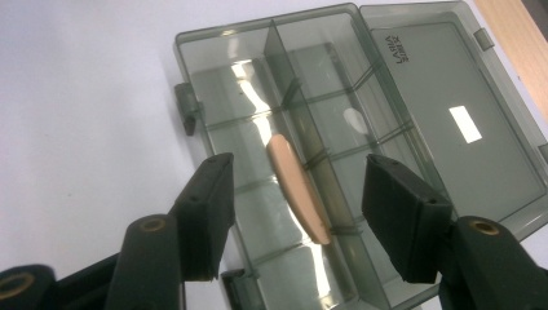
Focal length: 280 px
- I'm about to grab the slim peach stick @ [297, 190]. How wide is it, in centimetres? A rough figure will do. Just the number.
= 2
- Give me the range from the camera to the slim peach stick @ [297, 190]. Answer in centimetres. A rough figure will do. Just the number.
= 19
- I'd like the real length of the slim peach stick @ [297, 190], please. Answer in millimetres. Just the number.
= 80
